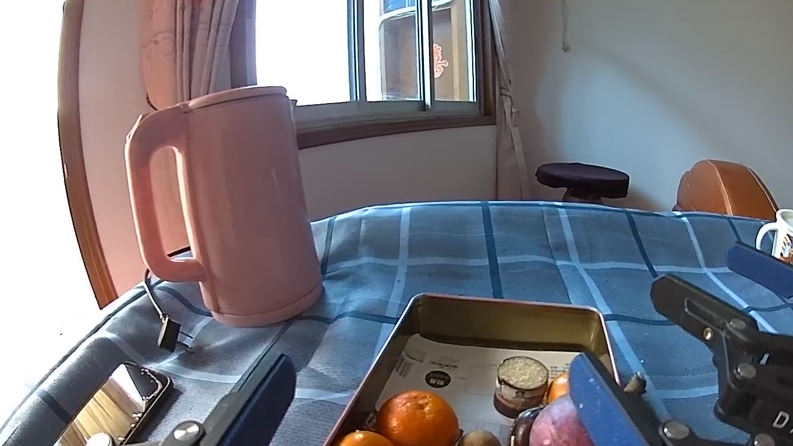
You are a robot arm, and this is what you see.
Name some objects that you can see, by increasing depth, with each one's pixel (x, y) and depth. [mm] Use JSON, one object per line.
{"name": "orange fruit", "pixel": [559, 386], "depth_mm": 200}
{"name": "pink electric kettle", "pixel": [254, 261], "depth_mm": 311}
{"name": "black round stool", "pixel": [583, 183], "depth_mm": 1927}

